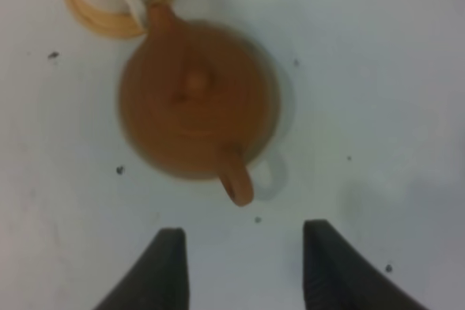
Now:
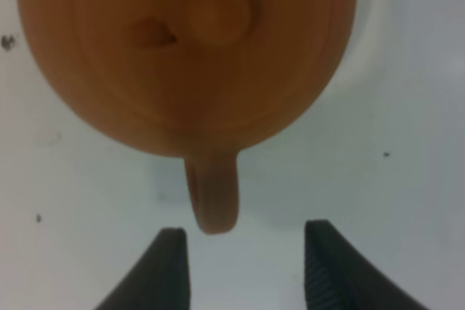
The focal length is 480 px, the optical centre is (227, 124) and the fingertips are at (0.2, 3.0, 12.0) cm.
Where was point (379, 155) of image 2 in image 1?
[345, 157]
